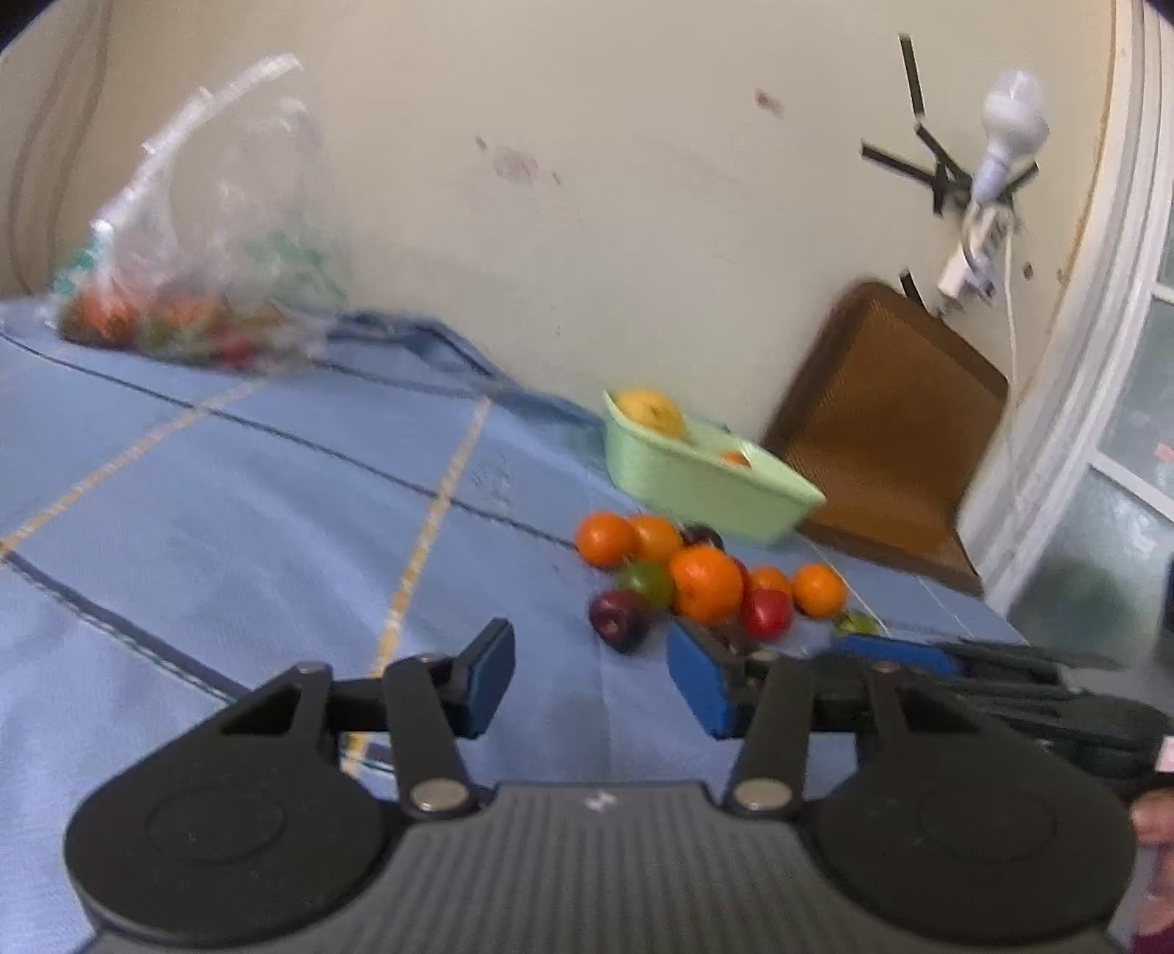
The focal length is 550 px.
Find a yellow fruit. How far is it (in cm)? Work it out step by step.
Location: (654, 402)
Opposite edges: (617, 394), (684, 422)
Size in the image = √((684 − 617)² + (422 − 394)²) = 73 px
Physical size ≈ 6.2 cm
Depth = focal length × physical size ÷ size in the image = 550 × 6.2 ÷ 73 = 46.7 cm
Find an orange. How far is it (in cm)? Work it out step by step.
Location: (706, 577)
Opposite edges: (702, 544), (711, 625)
Size in the image = √((711 − 702)² + (625 − 544)²) = 81 px
Physical size ≈ 3.9 cm
Depth = focal length × physical size ÷ size in the image = 550 × 3.9 ÷ 81 = 26.5 cm
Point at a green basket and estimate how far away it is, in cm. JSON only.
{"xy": [760, 501], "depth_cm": 37.6}
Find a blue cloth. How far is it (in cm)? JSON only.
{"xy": [234, 551], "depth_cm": 17.4}
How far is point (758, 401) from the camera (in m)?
0.568
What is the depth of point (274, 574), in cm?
17.6
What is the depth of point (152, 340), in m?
0.272
